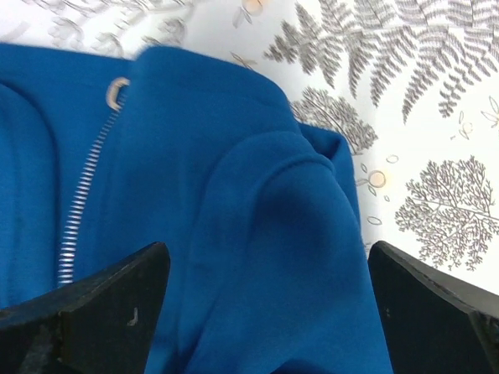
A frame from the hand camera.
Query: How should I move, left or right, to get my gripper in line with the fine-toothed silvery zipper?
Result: Left.
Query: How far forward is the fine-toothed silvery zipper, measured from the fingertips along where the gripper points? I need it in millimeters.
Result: About 26 mm.
